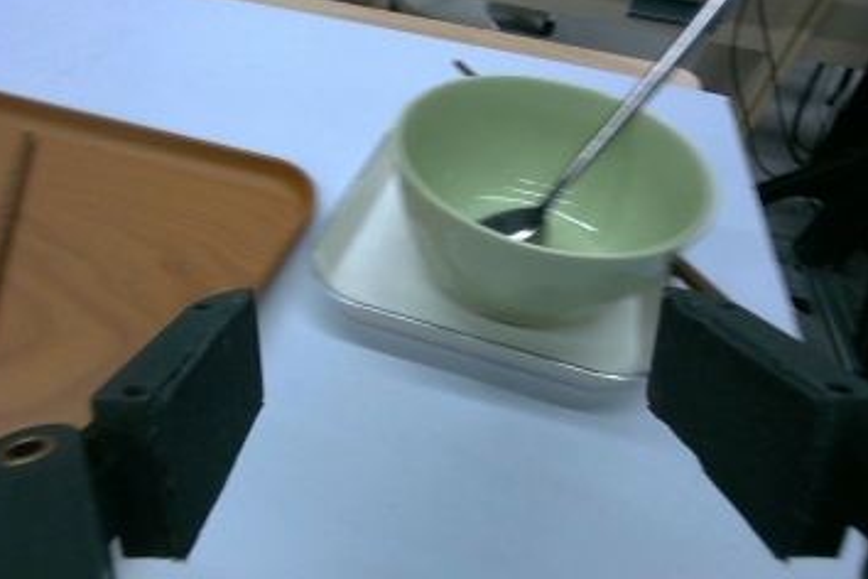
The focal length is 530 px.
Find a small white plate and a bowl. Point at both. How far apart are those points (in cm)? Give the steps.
Small white plate: at (594, 352), depth ≈ 21.6 cm
Bowl: at (494, 131), depth ≈ 24.6 cm
Offset in the image plane ≈ 10.5 cm
Depth offset = 24.6 - 21.6 = 3.0 cm
Total distance = √(offset in the image plane² + depth offset²) = √(10.5² + 3.0²) = 10.9 cm
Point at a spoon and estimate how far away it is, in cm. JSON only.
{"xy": [518, 224], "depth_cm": 22.2}
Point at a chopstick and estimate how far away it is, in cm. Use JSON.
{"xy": [685, 271], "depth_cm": 22.6}
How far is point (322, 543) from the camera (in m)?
0.160
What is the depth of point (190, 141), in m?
0.279
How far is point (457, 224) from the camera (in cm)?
16.9
